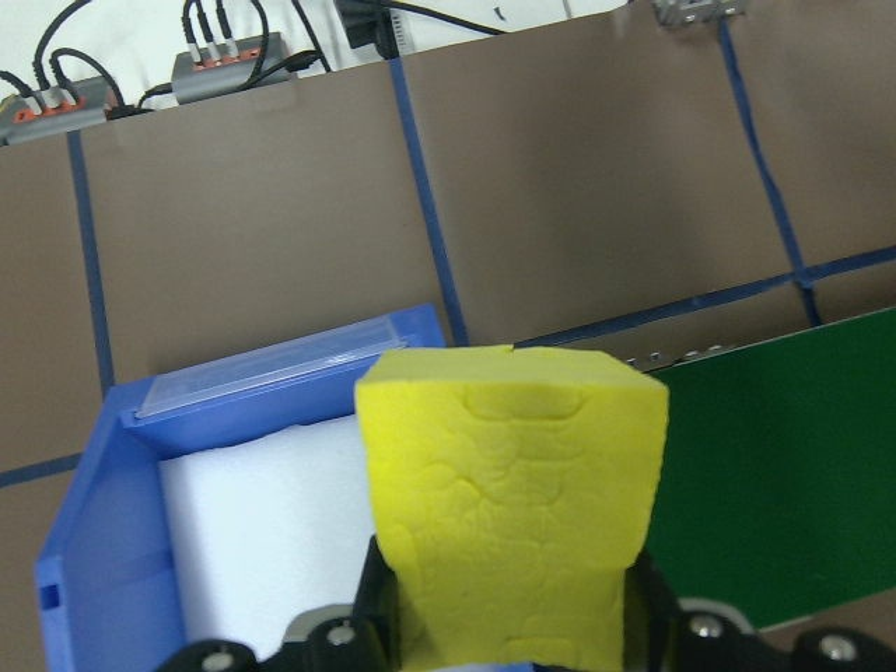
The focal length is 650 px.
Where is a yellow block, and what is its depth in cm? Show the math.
Position in the image: (514, 461)
Opposite edges: (373, 507), (650, 509)
Size in pixels = √((650 − 373)² + (509 − 507)²) = 277 px
Actual size ≈ 5.1 cm
Distance from the camera = focal length × actual size / size in pixels = 650 × 5.1 / 277 = 12.0 cm
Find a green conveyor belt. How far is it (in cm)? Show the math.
Position in the image: (776, 511)
Opposite edges: (771, 342), (771, 623)
Size in pixels = 623 − 342 = 281 px
Actual size ≈ 14.9 cm
Distance from the camera = focal length × actual size / size in pixels = 650 × 14.9 / 281 = 34.5 cm
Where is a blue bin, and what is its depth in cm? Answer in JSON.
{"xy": [150, 423], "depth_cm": 34.7}
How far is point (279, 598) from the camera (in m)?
0.364
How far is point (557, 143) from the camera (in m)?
0.440
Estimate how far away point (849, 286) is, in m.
0.437
